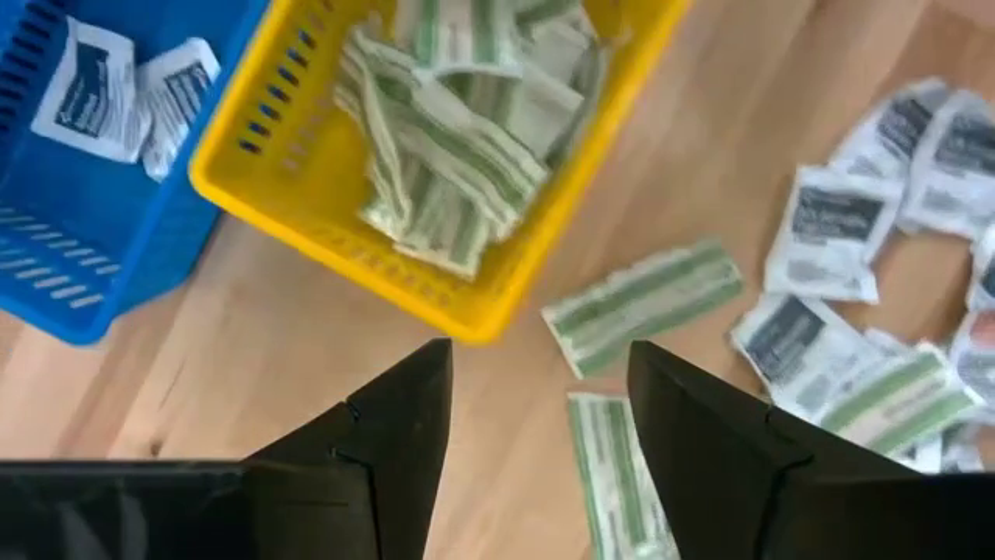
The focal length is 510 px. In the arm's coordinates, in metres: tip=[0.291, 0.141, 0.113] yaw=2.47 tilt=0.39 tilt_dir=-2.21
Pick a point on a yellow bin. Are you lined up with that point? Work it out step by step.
Yellow bin: at (487, 296)
Where the gripper would land: (529, 337)
Error right in the image ≈ -0.016 m
Error up in the image ≈ 0.018 m
Image right, in the arm's axes = (cos(yaw), sin(yaw)) = (cos(2.47), sin(2.47)) = (-0.783, 0.622)
Image up, in the arm's axes = (-sin(yaw), cos(yaw)) = (-0.622, -0.783)
Move = error right × image right + error up × image up = -0.016 × (-0.783, 0.622) + 0.018 × (-0.622, -0.783) = (0.001, -0.024) m
Goal = tip + move = (0.291, 0.141) + (0.001, -0.024) = (0.292, 0.117) m
Distance to move = √(0.001² + (-0.024)²) = 0.024 m
Lined up (within 0.02 m)? 0.024 ≥ 0.02, so no
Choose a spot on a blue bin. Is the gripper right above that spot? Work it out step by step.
Blue bin: at (94, 173)
Where the gripper would land: (529, 337)
Error right in the image ≈ -0.185 m
Error up in the image ≈ 0.072 m
Image right, in the arm's axes = (cos(yaw), sin(yaw)) = (cos(2.47), sin(2.47)) = (-0.783, 0.622)
Image up, in the arm's axes = (-sin(yaw), cos(yaw)) = (-0.622, -0.783)
Move = error right × image right + error up × image up = -0.185 × (-0.783, 0.622) + 0.072 × (-0.622, -0.783) = (0.100, -0.171) m
Goal = tip + move = (0.291, 0.141) + (0.100, -0.171) = (0.391, -0.030) m
Distance to move = √(0.100² + (-0.171)²) = 0.198 m
Lined up (within 0.02 m)? 0.198 ≥ 0.02, so no
